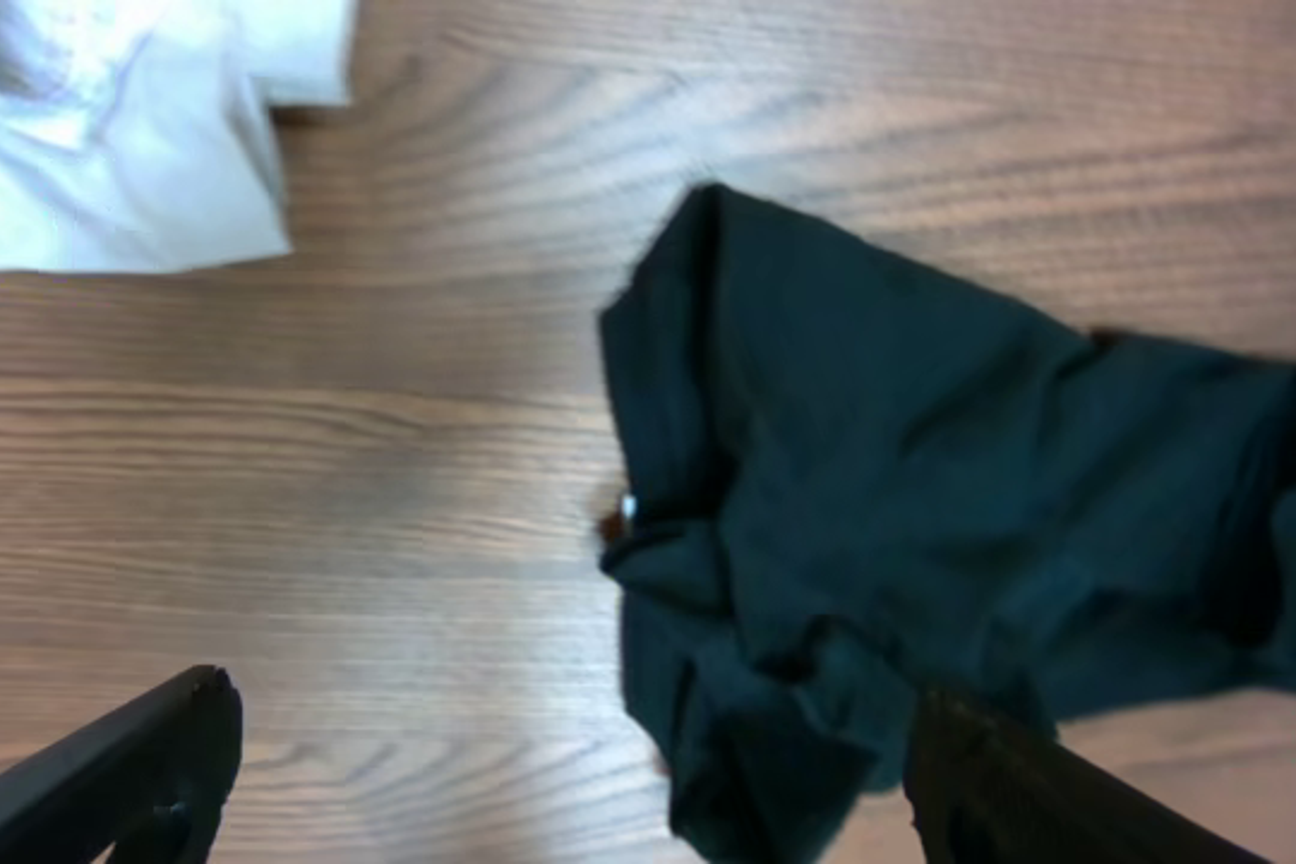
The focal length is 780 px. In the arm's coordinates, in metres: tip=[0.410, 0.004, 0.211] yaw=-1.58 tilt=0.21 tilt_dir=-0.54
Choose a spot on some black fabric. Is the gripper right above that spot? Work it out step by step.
Black fabric: pixel (994, 505)
Where the gripper would land: (518, 365)
Offset right in the picture ~ 0.205 m
Offset up in the picture ~ -0.061 m
Picture right, in the arm's axes = (cos(yaw), sin(yaw)) = (cos(-1.58), sin(-1.58)) = (-0.009, -1.000)
Picture up, in the arm's axes = (-sin(yaw), cos(yaw)) = (1.000, -0.009)
Move = offset right * picture right + offset up * picture up = 0.205 * (-0.009, -1.000) + (-0.061) * (1.000, -0.009) = (-0.063, -0.204) m
Target = tip + move = (0.410, 0.004) + (-0.063, -0.204) = (0.347, -0.200) m
Distance to move = sqrt((-0.063)**2 + (-0.204)**2) = 0.214 m
Lined up (within 0.02 m)? 0.214 >= 0.02, so no
